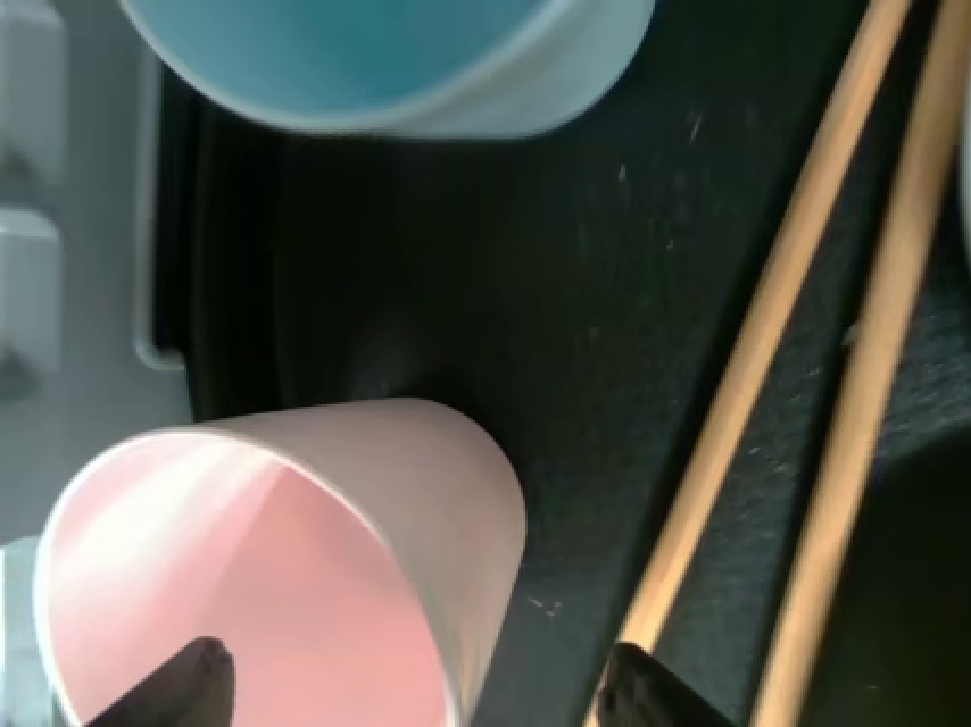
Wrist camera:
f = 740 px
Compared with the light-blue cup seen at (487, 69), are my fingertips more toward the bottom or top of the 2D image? bottom
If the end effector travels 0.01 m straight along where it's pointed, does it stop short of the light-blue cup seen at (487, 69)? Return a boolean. true
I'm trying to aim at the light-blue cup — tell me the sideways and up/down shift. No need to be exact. right by 0.01 m, up by 0.07 m
